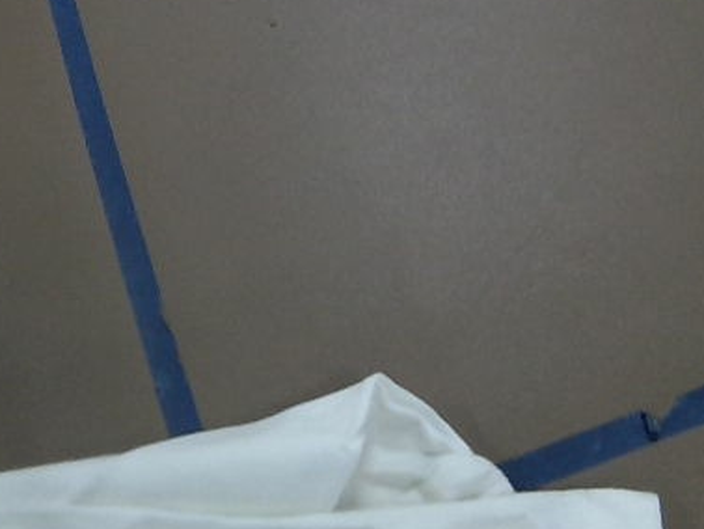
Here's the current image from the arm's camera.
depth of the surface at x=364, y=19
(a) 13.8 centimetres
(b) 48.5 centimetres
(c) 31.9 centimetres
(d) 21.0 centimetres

c

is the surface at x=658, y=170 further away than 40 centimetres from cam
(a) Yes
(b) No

b

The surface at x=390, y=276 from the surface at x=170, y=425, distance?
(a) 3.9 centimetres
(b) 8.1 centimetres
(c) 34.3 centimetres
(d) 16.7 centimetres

b

